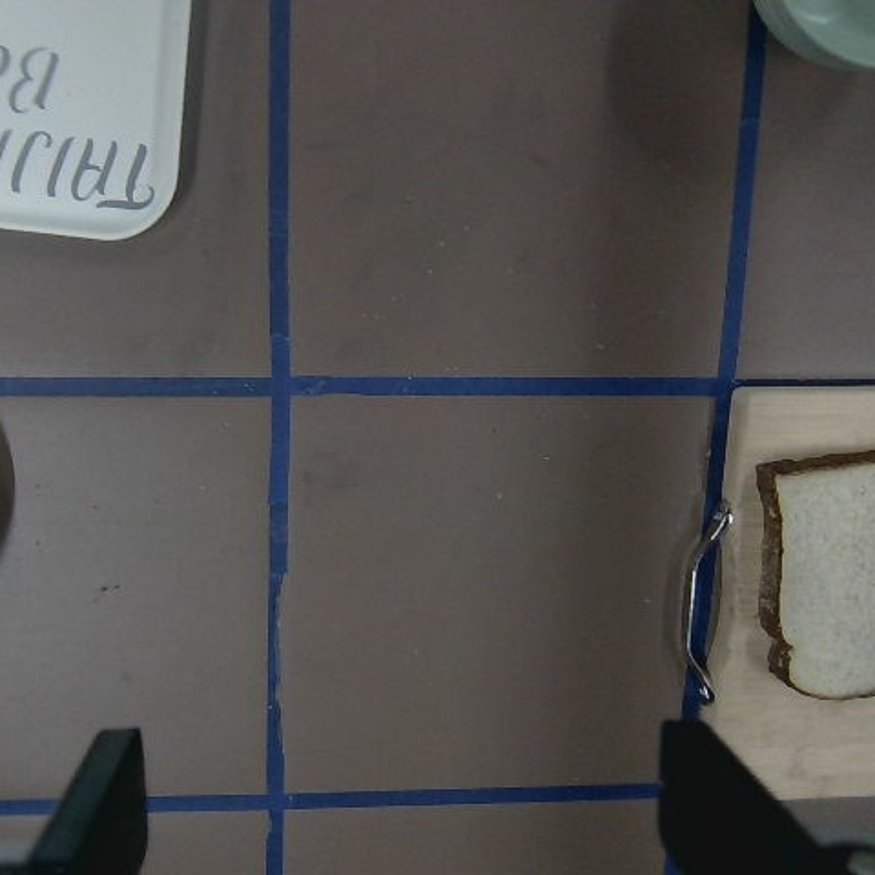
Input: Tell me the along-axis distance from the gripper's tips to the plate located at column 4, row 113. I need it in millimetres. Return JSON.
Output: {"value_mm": 265}
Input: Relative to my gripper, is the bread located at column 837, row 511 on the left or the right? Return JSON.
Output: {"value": "right"}
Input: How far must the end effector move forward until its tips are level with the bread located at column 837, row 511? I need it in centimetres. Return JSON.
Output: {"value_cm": 28.3}
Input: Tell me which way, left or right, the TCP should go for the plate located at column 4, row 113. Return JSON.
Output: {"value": "left"}
